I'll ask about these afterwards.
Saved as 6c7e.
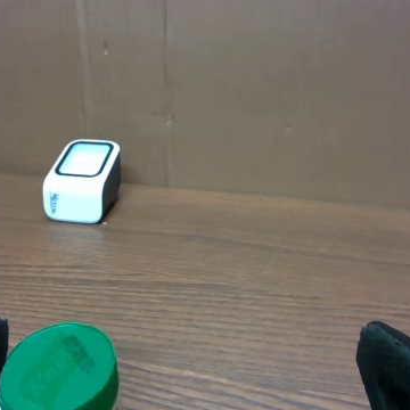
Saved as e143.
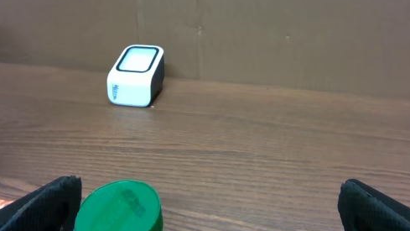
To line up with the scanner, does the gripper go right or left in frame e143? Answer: left
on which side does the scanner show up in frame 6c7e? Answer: left
